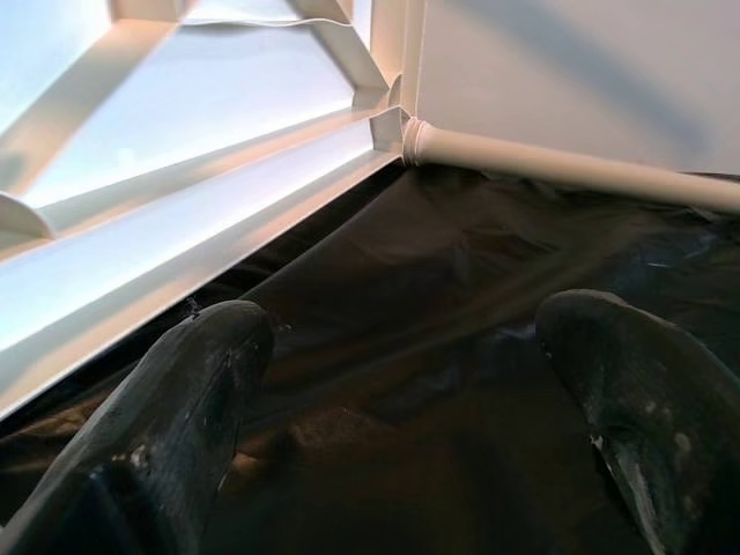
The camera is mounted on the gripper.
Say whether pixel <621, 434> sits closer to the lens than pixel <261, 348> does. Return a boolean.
true
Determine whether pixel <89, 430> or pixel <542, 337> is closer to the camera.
Looks like pixel <89, 430>.
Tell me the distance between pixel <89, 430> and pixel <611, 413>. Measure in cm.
Roughly 7.6 centimetres in a straight line.
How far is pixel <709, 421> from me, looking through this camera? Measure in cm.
Depth: 5.8 centimetres.
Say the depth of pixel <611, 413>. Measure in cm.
7.4 centimetres or so.
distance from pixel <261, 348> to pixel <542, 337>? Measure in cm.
Just about 5.9 centimetres.
